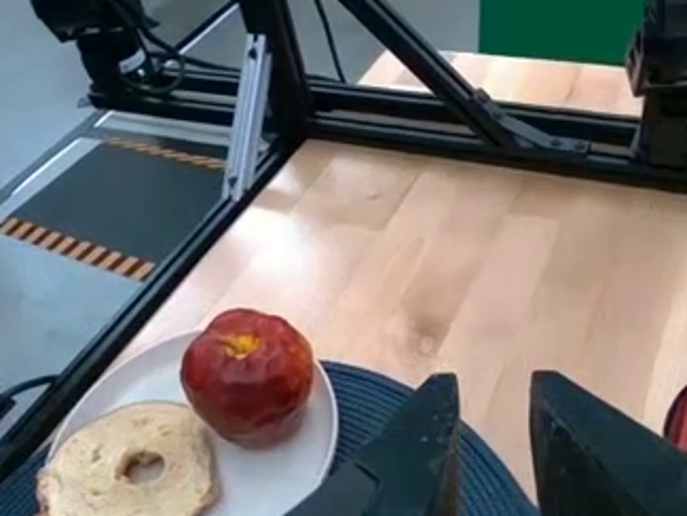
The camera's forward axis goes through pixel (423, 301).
Question: Report x, y, z in millimetres for the toasted round, relative to the camera, with axes x right, y up, z backward.
Answer: [-180, -112, -429]

Question: Report x, y, z in millimetres for the red apple, relative to the camera, with axes x right, y up, z backward.
Answer: [-94, -42, -381]

